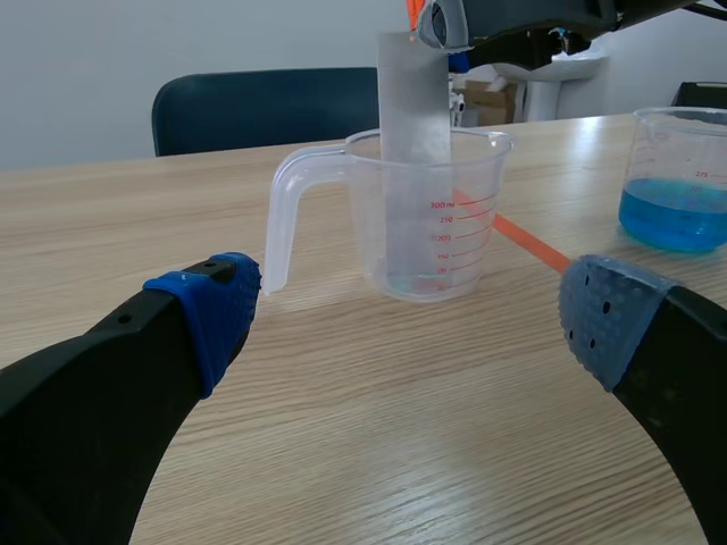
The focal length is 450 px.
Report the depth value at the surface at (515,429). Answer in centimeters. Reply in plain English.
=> 18.3cm.
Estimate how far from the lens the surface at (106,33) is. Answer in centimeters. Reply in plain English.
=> The camera is 92.1cm from the surface at (106,33).
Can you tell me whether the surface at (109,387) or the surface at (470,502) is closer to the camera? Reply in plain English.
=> The surface at (109,387), by the look of it.
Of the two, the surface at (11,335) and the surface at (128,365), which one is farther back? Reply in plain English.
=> The farther one is the surface at (11,335).
